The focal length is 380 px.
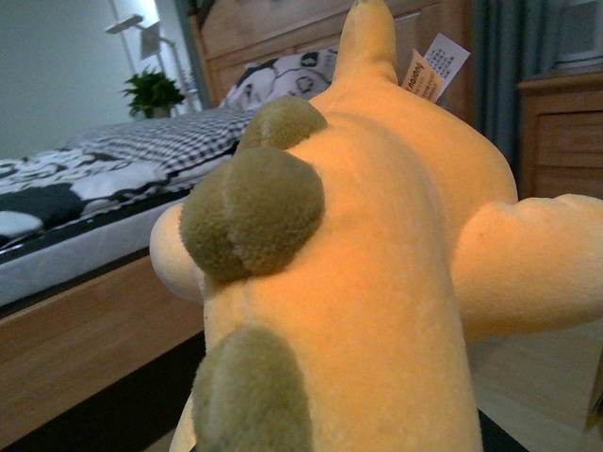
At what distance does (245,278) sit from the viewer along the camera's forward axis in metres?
0.07

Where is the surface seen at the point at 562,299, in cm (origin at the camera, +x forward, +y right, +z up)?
(10.7, 7.6, -2.0)

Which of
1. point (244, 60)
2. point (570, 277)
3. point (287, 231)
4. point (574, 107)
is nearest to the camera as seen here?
point (287, 231)

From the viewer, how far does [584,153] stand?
1077 mm

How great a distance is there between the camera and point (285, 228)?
0.211 feet

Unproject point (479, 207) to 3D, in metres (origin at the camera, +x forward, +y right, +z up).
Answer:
(0.119, 0.057, 0.007)

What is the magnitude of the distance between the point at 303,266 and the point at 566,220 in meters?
0.09

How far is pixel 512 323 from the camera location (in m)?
0.11

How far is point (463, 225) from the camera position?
114mm

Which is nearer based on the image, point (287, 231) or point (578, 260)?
point (287, 231)

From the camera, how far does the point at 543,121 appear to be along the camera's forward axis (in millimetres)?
1116

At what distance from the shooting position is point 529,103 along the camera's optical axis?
3.668ft

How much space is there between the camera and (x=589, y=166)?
1.08m

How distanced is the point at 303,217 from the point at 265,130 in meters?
0.03

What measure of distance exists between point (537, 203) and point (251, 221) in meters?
0.10

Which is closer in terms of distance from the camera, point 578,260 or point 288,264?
point 288,264

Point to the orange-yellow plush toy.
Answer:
(377, 264)
